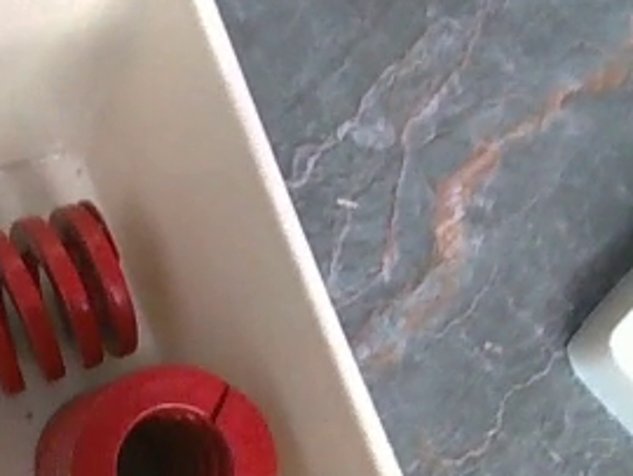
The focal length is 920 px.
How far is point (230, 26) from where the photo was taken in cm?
20.9

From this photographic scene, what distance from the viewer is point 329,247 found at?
202mm

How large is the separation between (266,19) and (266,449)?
0.11m

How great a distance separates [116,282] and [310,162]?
6.7 cm

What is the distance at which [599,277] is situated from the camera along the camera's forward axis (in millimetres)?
222

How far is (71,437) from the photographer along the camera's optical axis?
127 mm

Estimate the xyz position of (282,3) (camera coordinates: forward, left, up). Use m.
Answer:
(0.214, 0.008, 0.054)

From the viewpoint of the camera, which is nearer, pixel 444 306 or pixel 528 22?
pixel 444 306

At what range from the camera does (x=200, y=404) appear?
0.13m

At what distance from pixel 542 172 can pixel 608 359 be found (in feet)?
0.16

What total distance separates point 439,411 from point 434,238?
0.126 ft

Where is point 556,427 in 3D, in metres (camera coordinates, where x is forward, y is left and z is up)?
(0.208, -0.051, -0.042)

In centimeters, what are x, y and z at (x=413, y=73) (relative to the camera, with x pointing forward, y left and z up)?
(22.1, -2.2, 3.8)

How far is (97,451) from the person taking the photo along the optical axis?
12.1 cm

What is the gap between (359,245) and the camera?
0.20 m

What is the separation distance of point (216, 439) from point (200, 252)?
1.23 inches

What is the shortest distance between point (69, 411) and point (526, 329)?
10.9 centimetres

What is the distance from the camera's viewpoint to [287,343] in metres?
0.13

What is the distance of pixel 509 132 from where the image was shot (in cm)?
22.5
